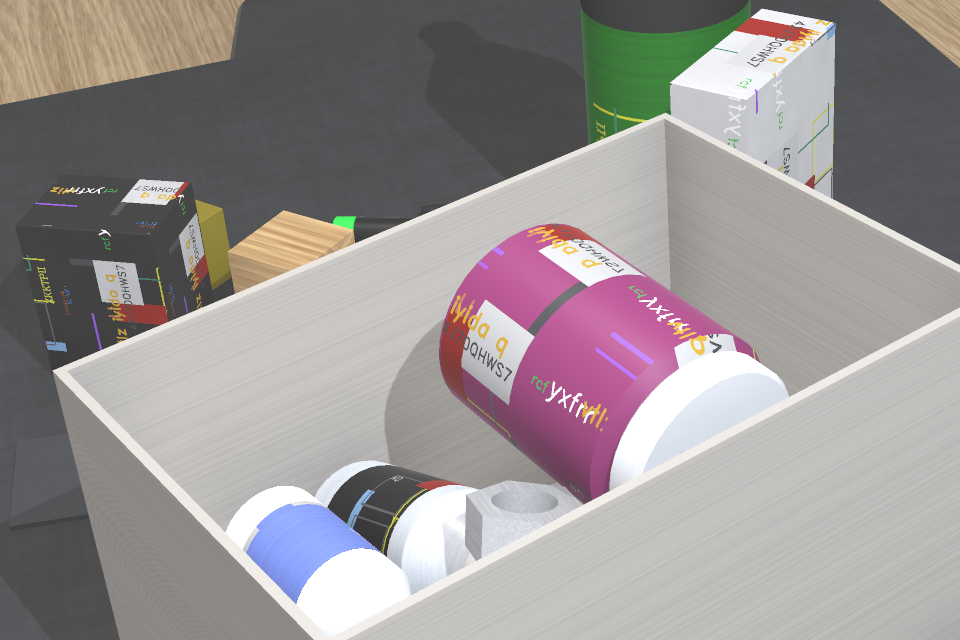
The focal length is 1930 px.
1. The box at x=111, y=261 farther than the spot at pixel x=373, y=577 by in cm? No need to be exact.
26 cm
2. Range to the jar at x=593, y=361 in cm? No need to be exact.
70 cm
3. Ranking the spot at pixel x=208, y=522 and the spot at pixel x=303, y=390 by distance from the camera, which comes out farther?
the spot at pixel x=303, y=390
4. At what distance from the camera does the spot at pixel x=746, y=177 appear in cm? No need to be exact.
82 cm
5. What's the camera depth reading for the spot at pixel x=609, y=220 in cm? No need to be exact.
86 cm
